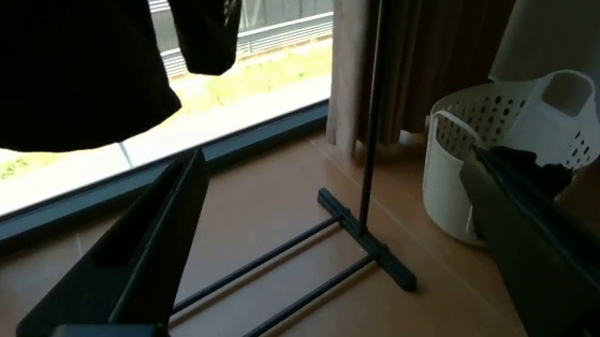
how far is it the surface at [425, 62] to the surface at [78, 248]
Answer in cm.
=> 119.4 centimeters.
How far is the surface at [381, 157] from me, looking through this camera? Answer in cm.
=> 127.4 centimeters.
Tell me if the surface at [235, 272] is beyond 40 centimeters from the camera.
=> Yes.
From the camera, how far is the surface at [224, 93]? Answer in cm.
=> 120.3 centimeters.
